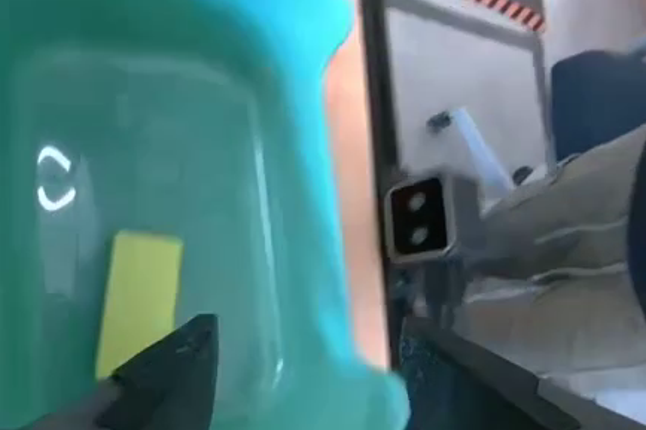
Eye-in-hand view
Q: How far off is the yellow-green block at x=137, y=302 from the hand's fingertips?
A. 8 cm
B. 12 cm
A: B.
